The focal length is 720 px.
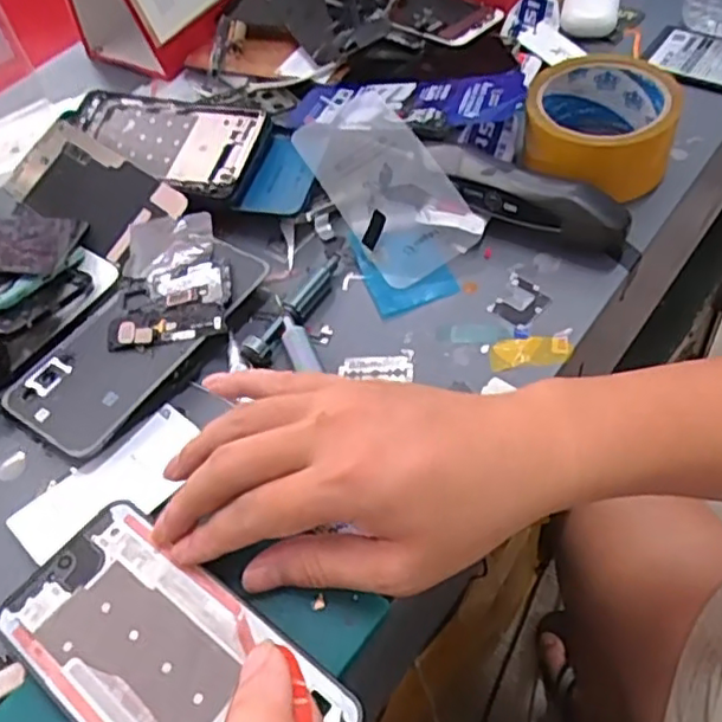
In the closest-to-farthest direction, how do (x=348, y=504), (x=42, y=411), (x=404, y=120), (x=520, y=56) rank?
(x=348, y=504), (x=42, y=411), (x=404, y=120), (x=520, y=56)

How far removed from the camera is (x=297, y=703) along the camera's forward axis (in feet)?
0.61

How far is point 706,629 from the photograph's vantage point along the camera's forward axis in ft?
1.65

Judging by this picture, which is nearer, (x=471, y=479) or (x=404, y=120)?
(x=471, y=479)

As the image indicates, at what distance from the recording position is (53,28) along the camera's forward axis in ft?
2.17

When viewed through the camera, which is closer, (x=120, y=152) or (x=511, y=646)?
(x=120, y=152)

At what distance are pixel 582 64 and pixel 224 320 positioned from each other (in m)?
0.29

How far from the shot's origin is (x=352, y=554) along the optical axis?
0.985 ft

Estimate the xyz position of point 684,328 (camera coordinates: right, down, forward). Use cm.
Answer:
(41.6, -4.2, 90.9)

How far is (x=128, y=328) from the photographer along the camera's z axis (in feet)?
1.38

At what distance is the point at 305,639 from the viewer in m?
0.31

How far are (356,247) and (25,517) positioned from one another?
241 millimetres

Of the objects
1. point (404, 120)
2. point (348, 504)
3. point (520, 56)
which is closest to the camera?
point (348, 504)

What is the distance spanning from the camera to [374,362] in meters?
0.41

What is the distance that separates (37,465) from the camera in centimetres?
39.8

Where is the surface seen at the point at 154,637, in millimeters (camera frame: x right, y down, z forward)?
(-88, 119, 313)

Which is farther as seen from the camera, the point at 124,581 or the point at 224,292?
the point at 224,292

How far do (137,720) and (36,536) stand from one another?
11.7 cm

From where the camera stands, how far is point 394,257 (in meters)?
0.45

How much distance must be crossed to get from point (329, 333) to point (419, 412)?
14.5 centimetres

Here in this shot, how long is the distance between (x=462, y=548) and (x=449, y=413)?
0.181 ft

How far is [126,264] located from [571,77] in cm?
32.3

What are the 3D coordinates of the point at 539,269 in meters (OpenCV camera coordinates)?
(0.110, -0.056, 0.438)
